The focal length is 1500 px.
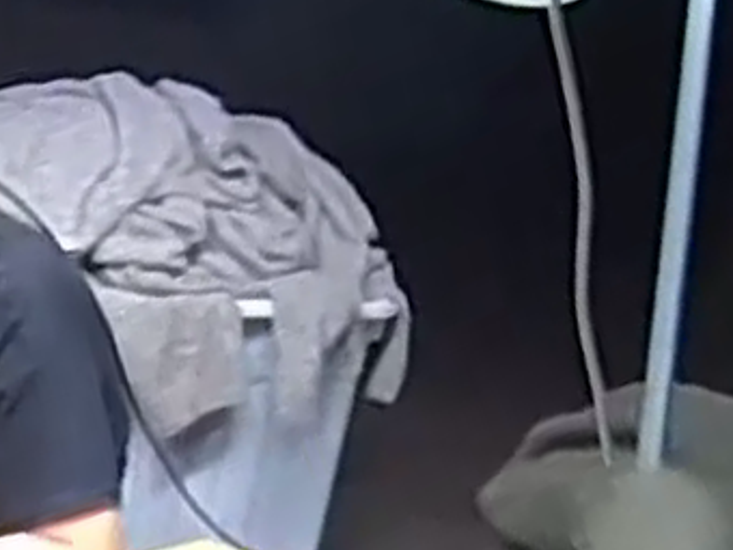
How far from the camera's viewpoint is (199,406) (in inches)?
86.70

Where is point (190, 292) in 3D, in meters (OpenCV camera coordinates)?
(-0.254, 0.024, 2.200)

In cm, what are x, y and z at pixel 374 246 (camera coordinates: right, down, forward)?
(1.3, -4.7, 248.7)

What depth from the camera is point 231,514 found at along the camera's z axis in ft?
7.37

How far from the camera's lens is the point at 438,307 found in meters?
2.36

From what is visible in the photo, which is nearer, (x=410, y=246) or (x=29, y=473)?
(x=29, y=473)

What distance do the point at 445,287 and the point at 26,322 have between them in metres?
1.11

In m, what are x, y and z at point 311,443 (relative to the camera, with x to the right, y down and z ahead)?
(-0.084, 0.259, 2.338)

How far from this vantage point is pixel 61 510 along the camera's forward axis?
4.146 feet

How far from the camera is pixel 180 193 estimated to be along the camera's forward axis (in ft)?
7.56

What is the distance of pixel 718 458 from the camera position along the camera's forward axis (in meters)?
1.64

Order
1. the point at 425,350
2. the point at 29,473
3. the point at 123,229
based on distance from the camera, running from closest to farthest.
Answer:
the point at 29,473
the point at 123,229
the point at 425,350

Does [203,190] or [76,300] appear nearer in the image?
[76,300]

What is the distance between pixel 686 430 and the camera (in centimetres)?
167.7

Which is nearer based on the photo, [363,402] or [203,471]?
[203,471]

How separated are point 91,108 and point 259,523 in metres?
0.68

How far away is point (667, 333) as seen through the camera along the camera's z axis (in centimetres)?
121.0

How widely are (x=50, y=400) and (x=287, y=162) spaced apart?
3.995ft

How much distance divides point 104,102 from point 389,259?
1.695 ft

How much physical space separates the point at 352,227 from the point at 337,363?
0.25 meters

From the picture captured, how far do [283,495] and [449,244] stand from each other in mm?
458

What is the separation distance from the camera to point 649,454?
1229 millimetres

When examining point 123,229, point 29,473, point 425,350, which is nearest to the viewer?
point 29,473
